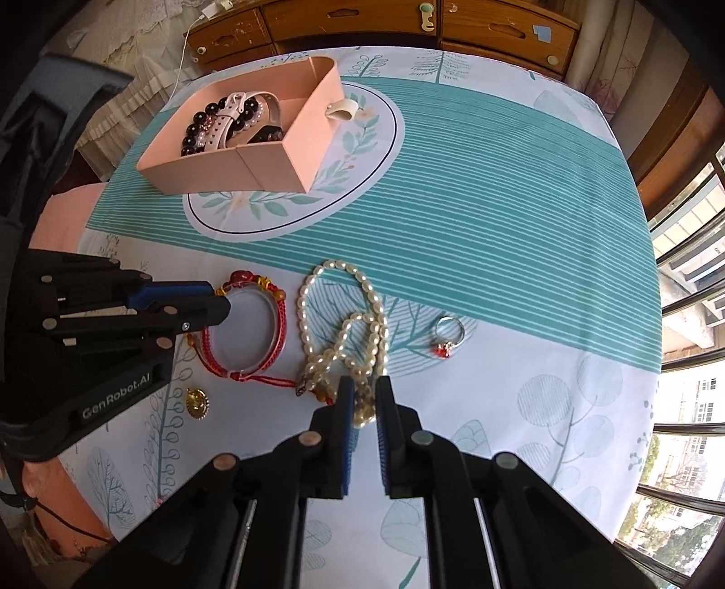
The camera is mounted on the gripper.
Pixel (x=153, y=280) vs pixel (x=525, y=424), which is nearer the lens?
Answer: pixel (x=525, y=424)
Pixel (x=377, y=519) vs pixel (x=502, y=99), which is nearer the lens?
Answer: pixel (x=377, y=519)
Pixel (x=517, y=451) vs pixel (x=322, y=174), which is nearer the lens?
Answer: pixel (x=517, y=451)
